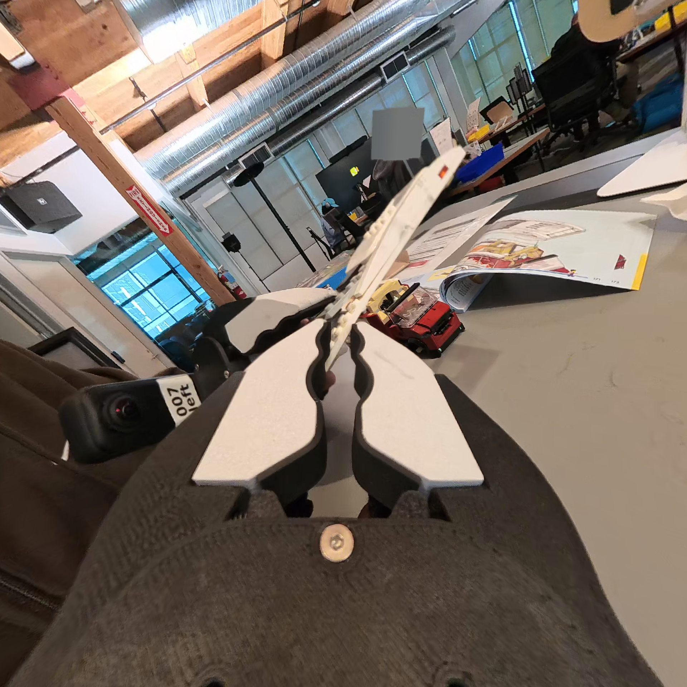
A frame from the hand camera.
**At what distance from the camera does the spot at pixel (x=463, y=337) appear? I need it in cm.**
29.2 cm

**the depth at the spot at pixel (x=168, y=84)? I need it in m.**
3.533 m

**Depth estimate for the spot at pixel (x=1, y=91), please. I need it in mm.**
2172 mm

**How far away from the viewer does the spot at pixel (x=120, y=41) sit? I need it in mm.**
2279 mm

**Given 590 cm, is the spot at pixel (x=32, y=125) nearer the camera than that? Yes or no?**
yes

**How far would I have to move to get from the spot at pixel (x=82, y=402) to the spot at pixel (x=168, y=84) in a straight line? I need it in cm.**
506.8 cm

